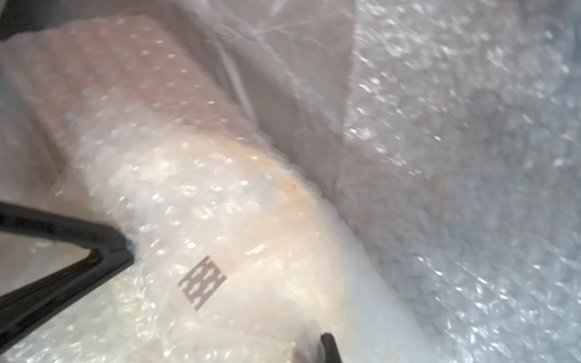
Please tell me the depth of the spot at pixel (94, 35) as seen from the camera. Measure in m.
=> 0.177 m
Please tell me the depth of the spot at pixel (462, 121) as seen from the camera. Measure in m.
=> 0.129 m
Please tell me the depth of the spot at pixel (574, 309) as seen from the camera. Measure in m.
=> 0.116 m
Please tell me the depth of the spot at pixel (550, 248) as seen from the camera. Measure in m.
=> 0.119 m
